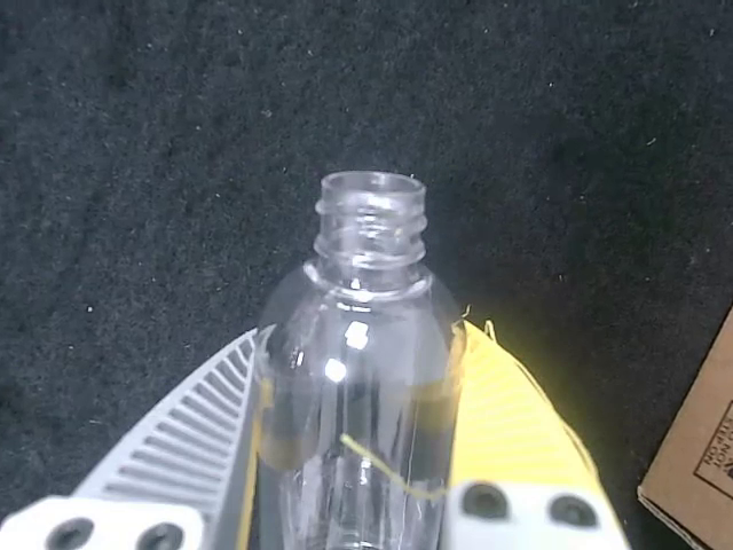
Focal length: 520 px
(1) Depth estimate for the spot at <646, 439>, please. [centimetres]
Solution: 15.2 centimetres
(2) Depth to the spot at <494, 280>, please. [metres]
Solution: 0.148 metres
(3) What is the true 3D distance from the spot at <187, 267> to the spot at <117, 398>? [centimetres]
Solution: 4.1 centimetres
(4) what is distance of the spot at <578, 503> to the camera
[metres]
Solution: 0.080 metres
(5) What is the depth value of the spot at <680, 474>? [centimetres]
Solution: 14.0 centimetres
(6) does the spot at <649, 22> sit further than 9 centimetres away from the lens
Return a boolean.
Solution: true
